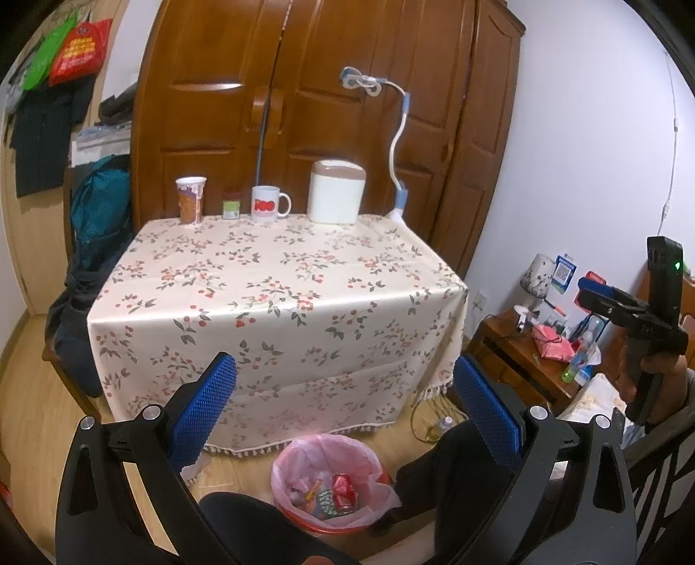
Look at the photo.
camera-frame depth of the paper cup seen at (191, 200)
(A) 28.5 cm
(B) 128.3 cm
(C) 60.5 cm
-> (C) 60.5 cm
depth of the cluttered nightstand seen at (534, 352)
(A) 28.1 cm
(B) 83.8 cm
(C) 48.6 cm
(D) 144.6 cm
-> (B) 83.8 cm
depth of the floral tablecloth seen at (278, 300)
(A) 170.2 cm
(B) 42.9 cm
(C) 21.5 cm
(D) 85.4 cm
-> (B) 42.9 cm
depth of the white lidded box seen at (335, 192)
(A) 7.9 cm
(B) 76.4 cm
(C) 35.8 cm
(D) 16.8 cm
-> (B) 76.4 cm
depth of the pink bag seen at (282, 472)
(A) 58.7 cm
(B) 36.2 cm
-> (A) 58.7 cm
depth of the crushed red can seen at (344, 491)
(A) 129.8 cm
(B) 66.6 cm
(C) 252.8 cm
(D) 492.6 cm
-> (B) 66.6 cm
